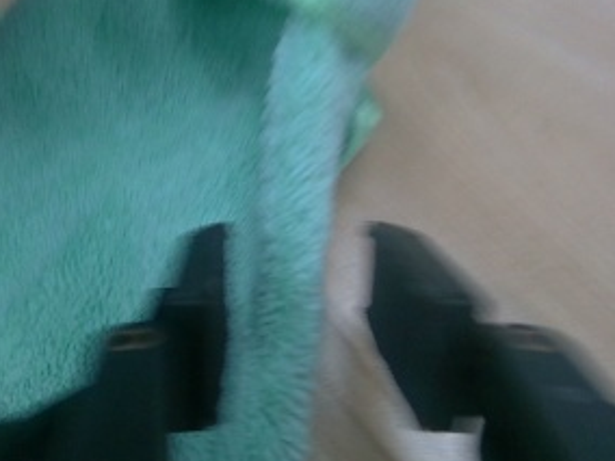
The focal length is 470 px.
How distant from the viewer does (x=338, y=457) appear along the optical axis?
0.404 feet

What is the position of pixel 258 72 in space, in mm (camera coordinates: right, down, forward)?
(-18, -57, 170)

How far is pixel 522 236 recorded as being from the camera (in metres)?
0.150

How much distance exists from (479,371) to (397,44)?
6.03 inches

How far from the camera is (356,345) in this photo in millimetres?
137

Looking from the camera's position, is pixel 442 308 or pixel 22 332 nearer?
pixel 442 308

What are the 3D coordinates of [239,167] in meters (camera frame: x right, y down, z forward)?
(-0.024, -0.021, 0.159)

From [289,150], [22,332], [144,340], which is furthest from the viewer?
[22,332]

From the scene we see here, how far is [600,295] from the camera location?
141 mm

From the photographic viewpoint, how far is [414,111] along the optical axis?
0.575 ft

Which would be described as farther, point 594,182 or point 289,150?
point 594,182

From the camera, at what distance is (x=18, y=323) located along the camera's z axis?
0.135 m

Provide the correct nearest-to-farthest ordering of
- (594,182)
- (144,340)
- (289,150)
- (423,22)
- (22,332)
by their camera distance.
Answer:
(144,340), (289,150), (22,332), (594,182), (423,22)

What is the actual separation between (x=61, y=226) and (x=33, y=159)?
3.5 cm

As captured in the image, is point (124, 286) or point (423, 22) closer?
point (124, 286)

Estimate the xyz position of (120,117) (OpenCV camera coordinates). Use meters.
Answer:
(-0.072, -0.043, 0.174)

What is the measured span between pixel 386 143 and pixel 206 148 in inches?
2.49

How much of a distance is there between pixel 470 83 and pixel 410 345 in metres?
0.130

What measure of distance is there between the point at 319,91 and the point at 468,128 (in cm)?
7.8

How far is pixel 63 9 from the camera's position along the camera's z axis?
0.617ft

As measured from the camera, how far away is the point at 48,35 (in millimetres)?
187

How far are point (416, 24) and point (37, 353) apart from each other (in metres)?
0.183

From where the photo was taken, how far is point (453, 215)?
0.508 feet
